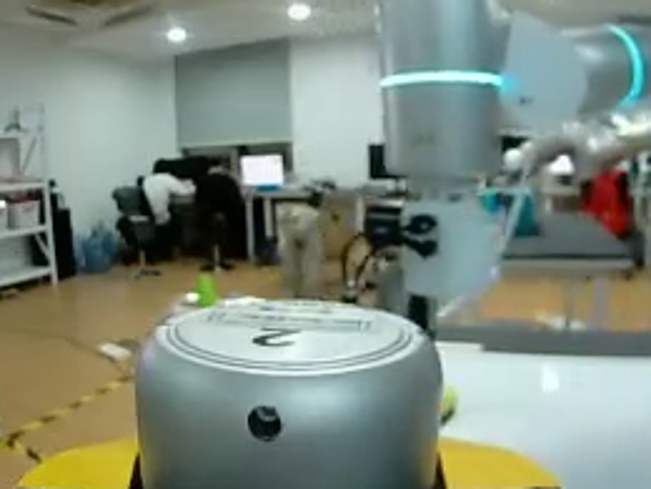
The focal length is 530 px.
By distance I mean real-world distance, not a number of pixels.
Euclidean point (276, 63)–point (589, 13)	321cm
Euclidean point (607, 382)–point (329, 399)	67cm
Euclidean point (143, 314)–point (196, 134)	258cm
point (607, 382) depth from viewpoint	61cm
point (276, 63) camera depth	518cm
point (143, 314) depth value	362cm
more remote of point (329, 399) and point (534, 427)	point (534, 427)
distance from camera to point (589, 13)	432cm
